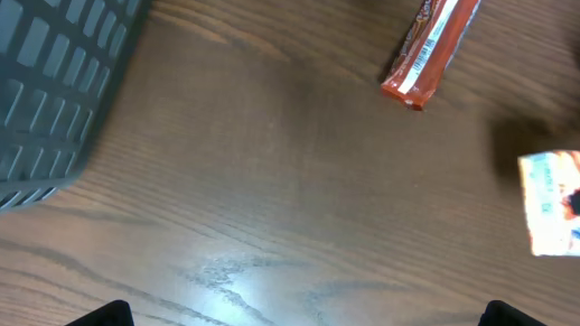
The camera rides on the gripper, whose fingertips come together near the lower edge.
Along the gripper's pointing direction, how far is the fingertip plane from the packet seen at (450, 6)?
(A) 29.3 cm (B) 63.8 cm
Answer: (A) 29.3 cm
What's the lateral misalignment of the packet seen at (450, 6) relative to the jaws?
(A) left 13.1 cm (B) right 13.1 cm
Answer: (B) right 13.1 cm
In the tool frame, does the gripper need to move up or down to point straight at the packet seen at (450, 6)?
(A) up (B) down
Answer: (A) up
